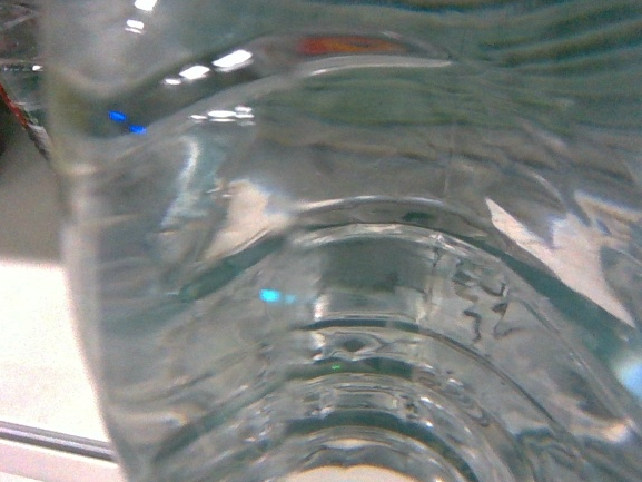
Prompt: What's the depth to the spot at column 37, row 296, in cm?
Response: 31.1

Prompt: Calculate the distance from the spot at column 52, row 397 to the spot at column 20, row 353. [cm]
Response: 4.8

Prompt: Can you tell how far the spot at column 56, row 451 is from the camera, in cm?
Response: 23.3

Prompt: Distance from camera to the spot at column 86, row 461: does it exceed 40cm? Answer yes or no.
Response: no

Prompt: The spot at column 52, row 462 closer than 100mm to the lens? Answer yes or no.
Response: no

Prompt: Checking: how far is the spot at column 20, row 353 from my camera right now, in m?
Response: 0.276

